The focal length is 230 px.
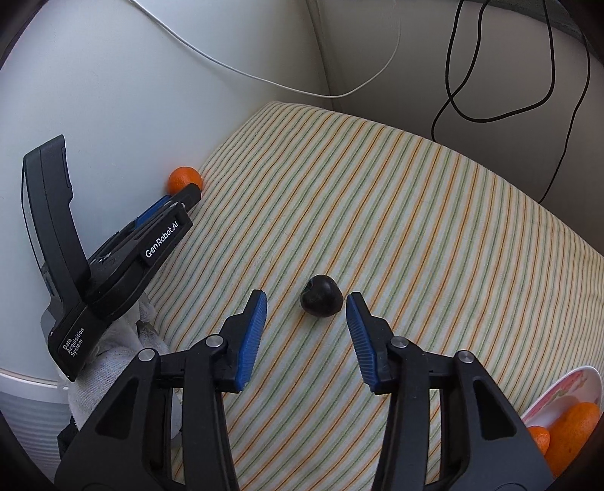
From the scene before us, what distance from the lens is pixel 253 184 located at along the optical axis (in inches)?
7.76

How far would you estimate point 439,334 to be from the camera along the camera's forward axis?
11.6 cm

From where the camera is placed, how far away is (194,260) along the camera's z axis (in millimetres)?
181

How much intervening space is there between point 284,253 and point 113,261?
4.40 inches

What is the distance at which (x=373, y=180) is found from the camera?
0.17 metres

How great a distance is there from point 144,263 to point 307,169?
0.469ft

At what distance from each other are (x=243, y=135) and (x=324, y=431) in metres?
0.28

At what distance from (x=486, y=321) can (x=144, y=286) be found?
20.0 cm

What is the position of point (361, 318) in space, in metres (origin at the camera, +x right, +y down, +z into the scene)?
(0.024, 0.033, 0.091)

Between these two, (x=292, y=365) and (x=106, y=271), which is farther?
(x=292, y=365)

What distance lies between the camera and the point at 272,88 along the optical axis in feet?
0.84

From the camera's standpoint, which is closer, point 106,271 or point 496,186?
point 106,271

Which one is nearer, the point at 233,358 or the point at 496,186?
the point at 233,358

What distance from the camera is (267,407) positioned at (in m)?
0.12

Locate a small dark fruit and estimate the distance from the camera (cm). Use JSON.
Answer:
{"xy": [321, 300], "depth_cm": 12.8}

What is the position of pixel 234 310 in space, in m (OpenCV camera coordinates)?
(-0.049, 0.051, 0.155)

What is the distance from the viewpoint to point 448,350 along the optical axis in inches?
4.33

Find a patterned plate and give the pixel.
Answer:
[562, 389]

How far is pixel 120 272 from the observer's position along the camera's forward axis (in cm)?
8.3
